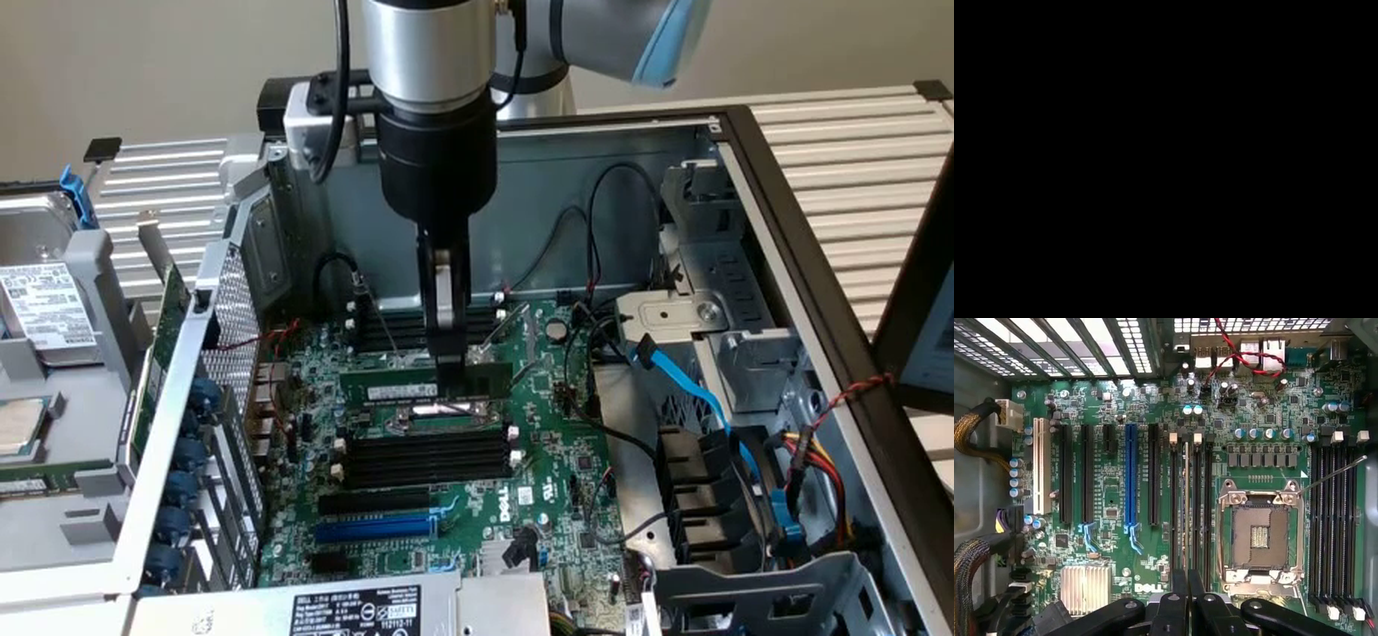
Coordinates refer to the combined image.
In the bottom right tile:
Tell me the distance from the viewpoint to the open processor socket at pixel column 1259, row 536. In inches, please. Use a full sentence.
Looking through the camera, the open processor socket at pixel column 1259, row 536 is about 9.2 in away.
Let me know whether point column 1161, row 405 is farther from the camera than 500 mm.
no
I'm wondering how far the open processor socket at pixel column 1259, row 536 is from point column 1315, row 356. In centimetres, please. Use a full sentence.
A string stretched from point column 1315, row 356 to the open processor socket at pixel column 1259, row 536 would measure 16.5 cm.
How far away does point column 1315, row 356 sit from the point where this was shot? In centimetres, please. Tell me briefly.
Point column 1315, row 356 sits 22.4 cm from the camera.
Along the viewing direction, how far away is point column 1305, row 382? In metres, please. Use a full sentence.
From the lens, point column 1305, row 382 is about 0.229 m away.
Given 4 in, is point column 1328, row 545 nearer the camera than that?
no
